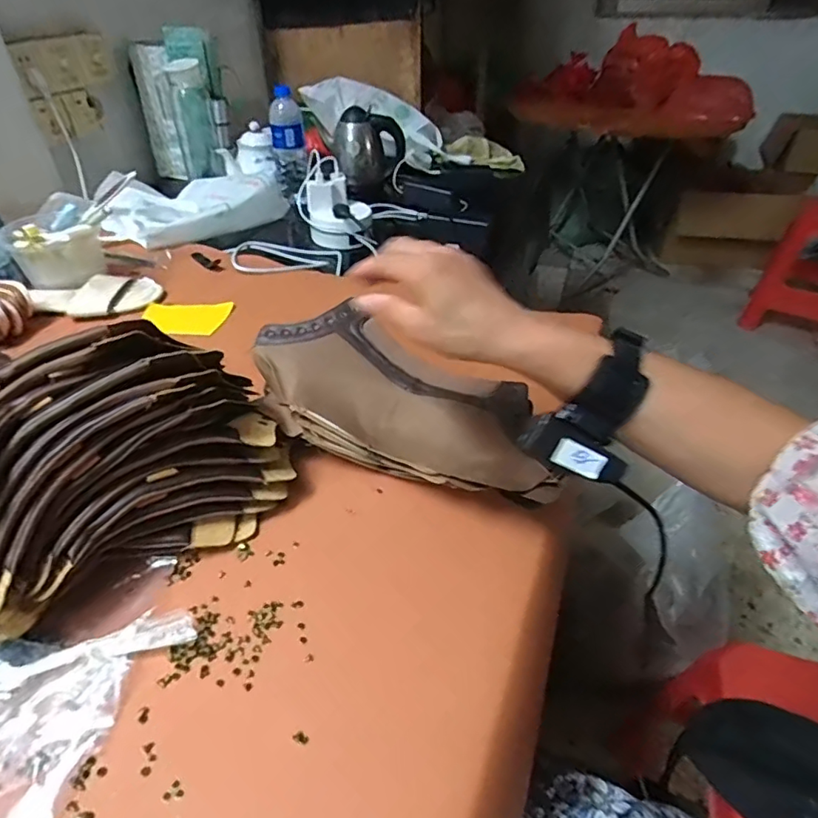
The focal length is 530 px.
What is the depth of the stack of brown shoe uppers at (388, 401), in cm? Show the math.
Endpoints: (255, 340), (560, 483)
Real size ~ 33.0 cm
Size in pixels = sqrt((560 - 255)**2 + (483 - 340)**2) = 337 px
Distance from the camera = focal length * real size / size in pixels = 530 * 33.0 / 337 = 51.9 cm
